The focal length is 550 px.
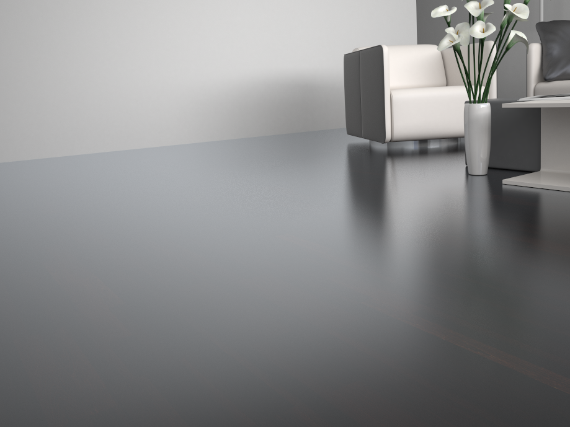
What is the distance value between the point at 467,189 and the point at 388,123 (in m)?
1.35

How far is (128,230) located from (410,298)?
97 centimetres

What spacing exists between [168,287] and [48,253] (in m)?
0.49

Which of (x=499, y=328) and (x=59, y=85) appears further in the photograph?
(x=59, y=85)

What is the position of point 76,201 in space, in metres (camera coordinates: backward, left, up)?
(-2.22, 0.85, 0.05)

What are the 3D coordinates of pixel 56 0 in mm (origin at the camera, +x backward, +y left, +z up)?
(-3847, 1681, 1555)

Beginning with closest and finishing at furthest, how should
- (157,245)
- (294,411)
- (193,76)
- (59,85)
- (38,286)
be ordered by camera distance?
(294,411)
(38,286)
(157,245)
(59,85)
(193,76)

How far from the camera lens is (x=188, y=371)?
84cm

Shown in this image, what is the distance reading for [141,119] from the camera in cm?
436

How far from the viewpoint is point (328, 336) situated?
93 centimetres

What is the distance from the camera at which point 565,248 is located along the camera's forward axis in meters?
1.32

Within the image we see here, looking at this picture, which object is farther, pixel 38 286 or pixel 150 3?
pixel 150 3

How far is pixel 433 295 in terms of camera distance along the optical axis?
1078mm

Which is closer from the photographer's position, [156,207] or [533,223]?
[533,223]

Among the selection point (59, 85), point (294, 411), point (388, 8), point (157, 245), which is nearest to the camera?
point (294, 411)

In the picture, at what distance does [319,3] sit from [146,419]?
5009 millimetres

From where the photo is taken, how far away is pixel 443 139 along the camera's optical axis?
3565 mm

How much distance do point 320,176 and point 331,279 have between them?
1407 millimetres

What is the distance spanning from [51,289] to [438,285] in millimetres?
821

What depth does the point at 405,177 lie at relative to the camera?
94.9 inches

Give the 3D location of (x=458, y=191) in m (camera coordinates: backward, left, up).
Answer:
(-2.06, -0.65, 0.08)

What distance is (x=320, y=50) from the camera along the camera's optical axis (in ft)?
17.2

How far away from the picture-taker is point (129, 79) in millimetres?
4248
